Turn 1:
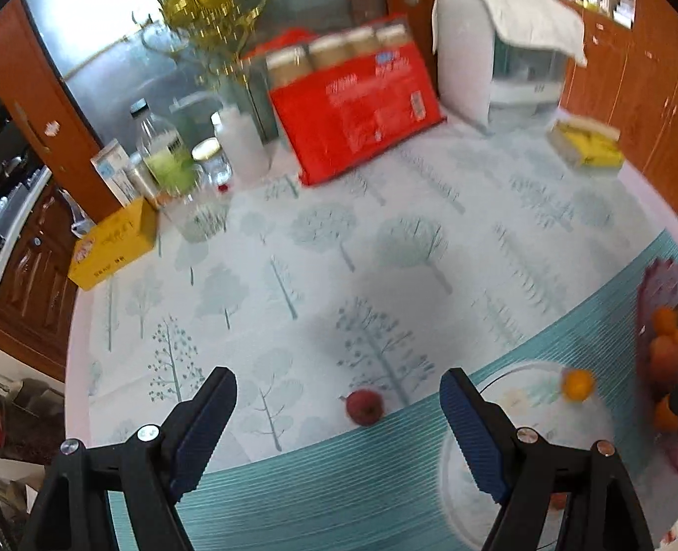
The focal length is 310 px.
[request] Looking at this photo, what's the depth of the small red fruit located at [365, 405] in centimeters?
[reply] About 23 centimeters.
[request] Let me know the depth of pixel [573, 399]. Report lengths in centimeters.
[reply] About 21 centimeters.
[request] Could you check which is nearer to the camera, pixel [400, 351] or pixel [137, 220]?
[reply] Pixel [400, 351].
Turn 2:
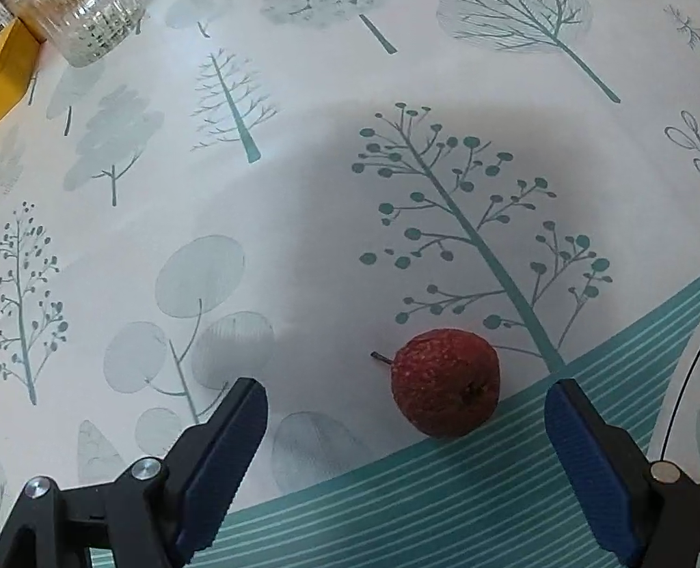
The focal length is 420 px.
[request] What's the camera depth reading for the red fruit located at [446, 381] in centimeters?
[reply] About 11 centimeters.
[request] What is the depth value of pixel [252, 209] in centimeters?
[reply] About 17 centimeters.
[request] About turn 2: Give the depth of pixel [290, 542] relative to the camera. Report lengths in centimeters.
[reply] About 13 centimeters.
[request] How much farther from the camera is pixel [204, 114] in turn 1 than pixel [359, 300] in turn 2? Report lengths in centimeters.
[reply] 26 centimeters.
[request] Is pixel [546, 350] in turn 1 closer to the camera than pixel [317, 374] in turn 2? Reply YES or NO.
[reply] NO.
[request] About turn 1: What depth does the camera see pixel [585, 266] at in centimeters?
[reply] About 30 centimeters.
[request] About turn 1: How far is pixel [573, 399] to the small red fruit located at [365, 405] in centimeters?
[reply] About 21 centimeters.
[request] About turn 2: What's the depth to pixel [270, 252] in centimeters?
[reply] About 16 centimeters.
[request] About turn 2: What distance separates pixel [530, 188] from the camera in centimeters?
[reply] About 15 centimeters.
